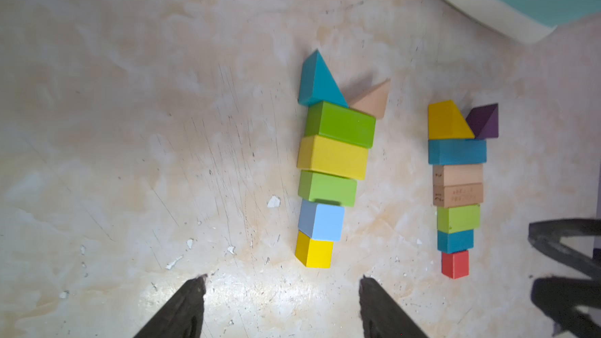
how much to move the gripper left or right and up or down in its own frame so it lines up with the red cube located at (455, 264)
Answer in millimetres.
right: 223mm; down: 146mm

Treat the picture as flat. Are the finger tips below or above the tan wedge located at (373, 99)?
below

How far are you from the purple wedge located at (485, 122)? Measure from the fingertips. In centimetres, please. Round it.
around 33cm

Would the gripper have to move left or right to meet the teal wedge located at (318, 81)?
right

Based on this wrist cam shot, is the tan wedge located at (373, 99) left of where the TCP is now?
no

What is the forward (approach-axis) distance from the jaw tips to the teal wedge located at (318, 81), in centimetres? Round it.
around 15cm

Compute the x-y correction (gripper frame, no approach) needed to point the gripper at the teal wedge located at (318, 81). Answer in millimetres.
right: 36mm; up: 58mm

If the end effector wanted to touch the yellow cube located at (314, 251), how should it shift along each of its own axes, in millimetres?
right: 33mm; down: 69mm; forward: 86mm

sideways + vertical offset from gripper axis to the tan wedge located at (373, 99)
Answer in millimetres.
right: 93mm; up: 40mm

